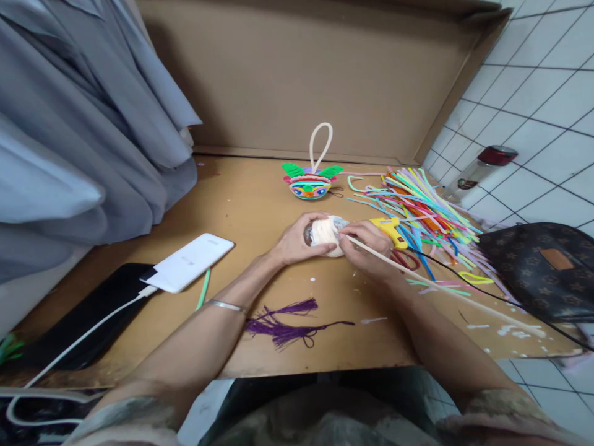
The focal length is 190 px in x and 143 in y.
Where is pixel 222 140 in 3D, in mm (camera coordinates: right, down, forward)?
(-248, -374, 705)

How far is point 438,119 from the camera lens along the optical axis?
1.995ft

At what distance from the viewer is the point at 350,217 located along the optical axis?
472mm

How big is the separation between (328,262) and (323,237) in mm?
94

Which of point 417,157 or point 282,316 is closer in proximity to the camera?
point 282,316

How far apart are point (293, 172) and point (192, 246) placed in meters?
0.291

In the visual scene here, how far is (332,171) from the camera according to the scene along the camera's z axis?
1.512ft

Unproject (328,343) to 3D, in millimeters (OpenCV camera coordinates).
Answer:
(47, 230, 274)

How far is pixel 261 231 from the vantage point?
45.2cm

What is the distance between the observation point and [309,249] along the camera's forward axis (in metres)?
0.314

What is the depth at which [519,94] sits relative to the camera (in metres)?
0.374

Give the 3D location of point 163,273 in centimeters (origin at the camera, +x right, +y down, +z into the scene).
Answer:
(-21.1, 10.7, 34.8)

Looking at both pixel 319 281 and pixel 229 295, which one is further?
pixel 319 281

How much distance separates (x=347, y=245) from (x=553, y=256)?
371mm

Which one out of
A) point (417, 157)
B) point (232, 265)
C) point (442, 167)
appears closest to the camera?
point (232, 265)

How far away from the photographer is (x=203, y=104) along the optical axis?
671 mm

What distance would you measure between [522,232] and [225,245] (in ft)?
1.941

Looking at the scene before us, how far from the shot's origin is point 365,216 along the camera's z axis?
18.52 inches

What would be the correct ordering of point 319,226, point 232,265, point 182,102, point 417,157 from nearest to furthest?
point 319,226
point 232,265
point 182,102
point 417,157

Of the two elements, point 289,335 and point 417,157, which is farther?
point 417,157

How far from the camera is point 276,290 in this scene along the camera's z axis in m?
0.342

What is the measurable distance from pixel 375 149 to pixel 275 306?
790 mm

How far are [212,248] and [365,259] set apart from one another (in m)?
0.284
